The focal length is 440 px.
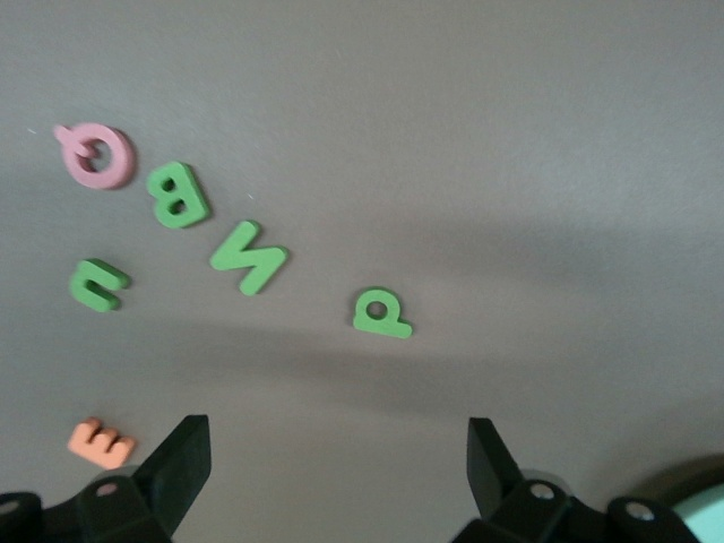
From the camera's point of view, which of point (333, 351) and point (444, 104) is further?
point (333, 351)

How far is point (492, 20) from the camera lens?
21.7 cm

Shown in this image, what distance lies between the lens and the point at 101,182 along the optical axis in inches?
8.87

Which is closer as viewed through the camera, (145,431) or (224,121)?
(224,121)

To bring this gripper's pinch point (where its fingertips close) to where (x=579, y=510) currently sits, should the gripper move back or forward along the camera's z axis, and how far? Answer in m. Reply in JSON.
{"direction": "back", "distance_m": 0.060}

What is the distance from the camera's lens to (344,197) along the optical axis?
23.4 centimetres

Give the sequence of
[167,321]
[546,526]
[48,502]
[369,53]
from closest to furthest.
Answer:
[546,526], [369,53], [167,321], [48,502]

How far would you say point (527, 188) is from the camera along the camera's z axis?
0.764 ft

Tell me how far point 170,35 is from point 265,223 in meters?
0.10

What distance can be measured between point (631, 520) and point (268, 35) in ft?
0.78

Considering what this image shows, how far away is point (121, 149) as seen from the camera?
0.22 metres

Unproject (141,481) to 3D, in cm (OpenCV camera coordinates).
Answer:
(-5.9, 5.4, 11.4)

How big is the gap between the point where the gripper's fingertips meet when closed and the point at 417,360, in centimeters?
9.7

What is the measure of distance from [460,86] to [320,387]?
181mm

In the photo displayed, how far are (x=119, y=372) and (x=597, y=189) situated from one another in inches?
11.32

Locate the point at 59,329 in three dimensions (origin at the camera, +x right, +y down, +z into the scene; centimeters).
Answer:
(-17.5, 3.1, 24.9)

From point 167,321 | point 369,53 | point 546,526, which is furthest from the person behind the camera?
point 167,321

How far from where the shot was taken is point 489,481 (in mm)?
123

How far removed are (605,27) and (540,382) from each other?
19.1cm

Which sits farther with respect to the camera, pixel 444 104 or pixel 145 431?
pixel 145 431

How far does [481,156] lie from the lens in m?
0.23

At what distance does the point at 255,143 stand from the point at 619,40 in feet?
0.63

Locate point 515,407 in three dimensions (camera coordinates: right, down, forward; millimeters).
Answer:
(88, 78, 258)

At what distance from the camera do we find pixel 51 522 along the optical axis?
0.10 meters

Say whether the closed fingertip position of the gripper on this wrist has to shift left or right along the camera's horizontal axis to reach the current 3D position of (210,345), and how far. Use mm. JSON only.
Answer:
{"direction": "left", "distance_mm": 78}

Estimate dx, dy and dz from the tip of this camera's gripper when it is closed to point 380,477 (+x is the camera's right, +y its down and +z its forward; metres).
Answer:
(0.020, 0.061, 0.103)

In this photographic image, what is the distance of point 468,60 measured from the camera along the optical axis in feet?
0.72
